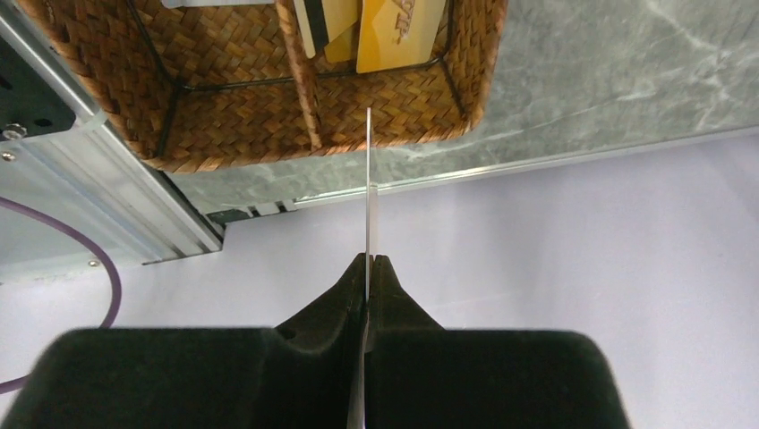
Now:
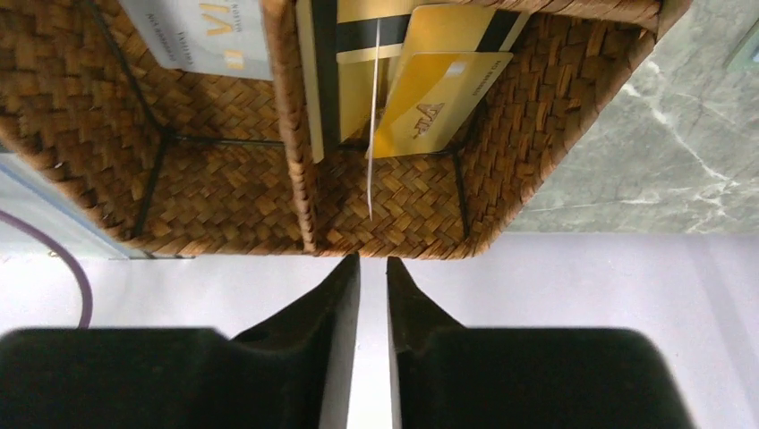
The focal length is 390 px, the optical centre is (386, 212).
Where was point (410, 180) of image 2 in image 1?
[403, 88]
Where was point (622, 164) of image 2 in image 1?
[605, 48]
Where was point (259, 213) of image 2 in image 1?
[267, 131]
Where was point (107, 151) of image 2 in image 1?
[125, 77]
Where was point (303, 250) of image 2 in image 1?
[311, 149]
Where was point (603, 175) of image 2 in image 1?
[591, 67]
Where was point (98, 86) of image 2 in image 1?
[113, 21]
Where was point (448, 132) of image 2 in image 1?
[429, 34]
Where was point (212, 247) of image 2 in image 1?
[227, 160]
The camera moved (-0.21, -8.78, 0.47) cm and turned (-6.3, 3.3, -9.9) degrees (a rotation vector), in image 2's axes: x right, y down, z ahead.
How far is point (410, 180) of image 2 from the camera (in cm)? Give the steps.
Same point in image 1: (403, 88)
Lens distortion: small
Corrected for the turn = (403, 88) rotated by (6.3, -3.3, 9.9) degrees = (407, 43)
Shift in y = 43 - 180 = -137 px
Pixels from centre = 43 - 212 = -169 px
Depth = (focal length × move down - pixels from centre × move ahead) / shift = (390 × (-8.78) - (-169) × 0.47) / (-137) = (-3424.2 - (-79.43)) / (-137) = -3344.77 / (-137) = 24.4 cm
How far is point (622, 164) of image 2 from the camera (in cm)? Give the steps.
Same point in image 1: (605, 48)
Lens distortion: small
Corrected for the turn = (605, 48) rotated by (6.3, -3.3, 9.9) degrees = (615, 41)
Shift in y = 41 - 164 = -123 px
Pixels from centre = 41 - 212 = -171 px
Depth = (focal length × move down - pixels from centre × move ahead) / shift = (390 × (-8.78) - (-171) × 0.47) / (-123) = (-3424.2 - (-80.37)) / (-123) = -3343.83 / (-123) = 27.2 cm
